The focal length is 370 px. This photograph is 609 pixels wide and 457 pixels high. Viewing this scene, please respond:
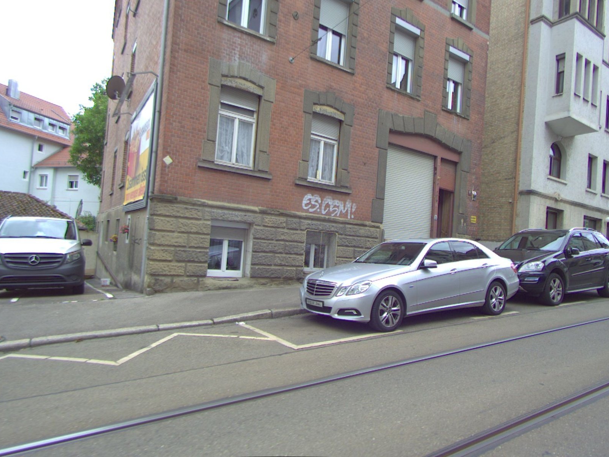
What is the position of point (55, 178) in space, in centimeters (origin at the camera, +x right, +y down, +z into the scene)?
(-2314, -444, 3373)

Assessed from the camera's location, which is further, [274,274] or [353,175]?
[353,175]

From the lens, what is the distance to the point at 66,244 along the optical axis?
791cm

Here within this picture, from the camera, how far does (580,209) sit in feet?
62.4

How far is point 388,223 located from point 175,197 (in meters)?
6.79

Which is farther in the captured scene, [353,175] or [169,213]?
[353,175]

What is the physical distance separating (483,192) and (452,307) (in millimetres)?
11854

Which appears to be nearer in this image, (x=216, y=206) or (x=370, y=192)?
(x=216, y=206)

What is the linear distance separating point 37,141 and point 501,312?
41.5 m

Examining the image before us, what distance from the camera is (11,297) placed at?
6.86 m

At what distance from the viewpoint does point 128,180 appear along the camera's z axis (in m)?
10.7

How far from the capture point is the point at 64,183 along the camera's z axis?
33.3 metres

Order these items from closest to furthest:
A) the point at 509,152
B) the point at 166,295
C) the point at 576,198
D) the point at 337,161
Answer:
the point at 166,295
the point at 337,161
the point at 509,152
the point at 576,198

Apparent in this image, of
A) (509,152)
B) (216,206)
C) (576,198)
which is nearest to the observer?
(216,206)

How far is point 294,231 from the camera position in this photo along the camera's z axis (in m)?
9.78

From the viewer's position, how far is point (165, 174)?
7.99 metres

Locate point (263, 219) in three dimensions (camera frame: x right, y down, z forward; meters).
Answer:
(-1.02, -0.22, 9.28)

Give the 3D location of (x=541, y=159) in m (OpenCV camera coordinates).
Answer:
(10.37, -2.91, 17.01)

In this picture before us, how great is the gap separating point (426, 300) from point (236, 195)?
4838 millimetres

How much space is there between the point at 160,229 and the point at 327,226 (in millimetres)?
4456

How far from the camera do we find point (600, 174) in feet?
68.5

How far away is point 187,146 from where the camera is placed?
8.26m

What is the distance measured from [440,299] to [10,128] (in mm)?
39861
